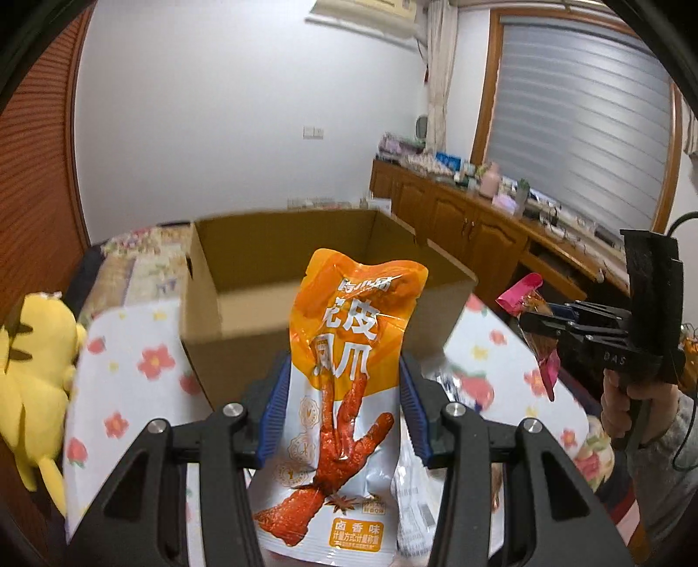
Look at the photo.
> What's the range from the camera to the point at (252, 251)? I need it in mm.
385 millimetres
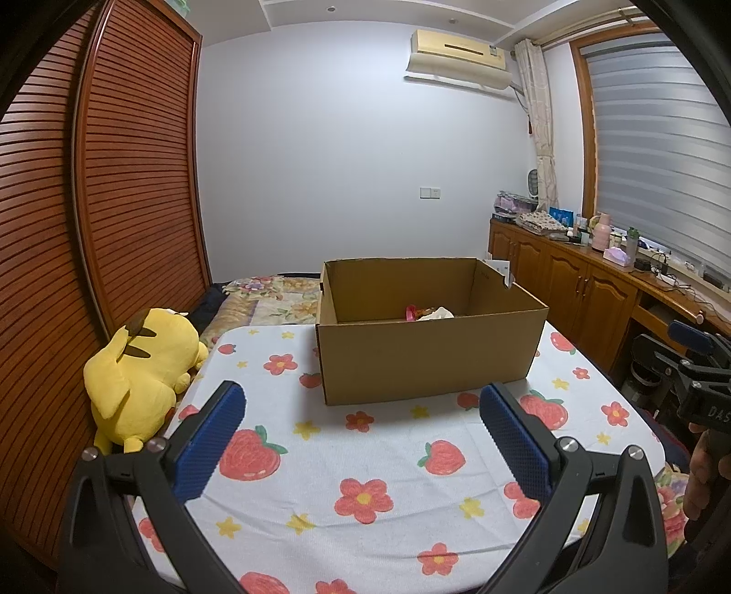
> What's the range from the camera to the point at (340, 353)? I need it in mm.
308 millimetres
